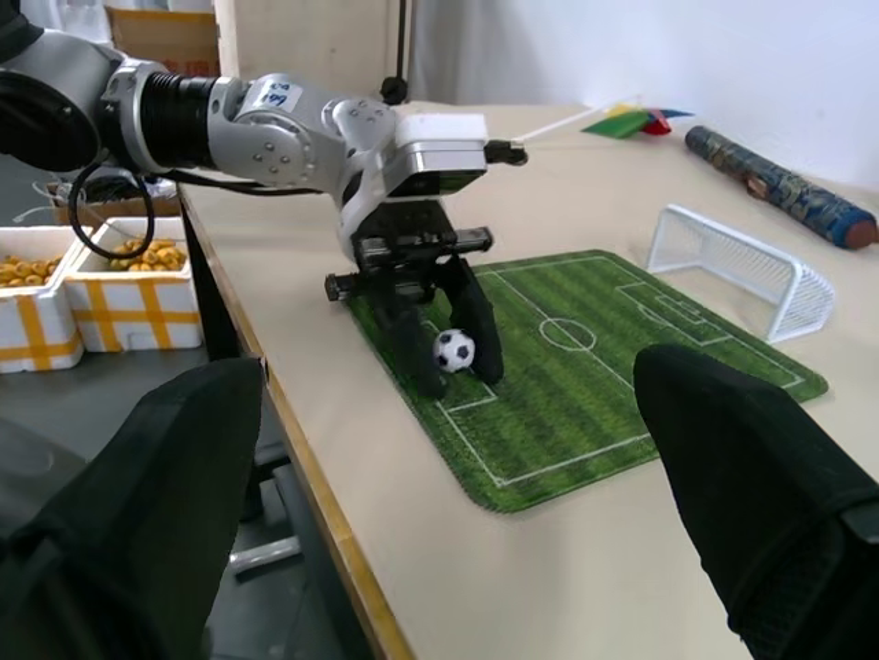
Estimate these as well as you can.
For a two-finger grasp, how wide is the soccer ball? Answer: 0.9 inches
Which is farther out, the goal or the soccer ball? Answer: The goal
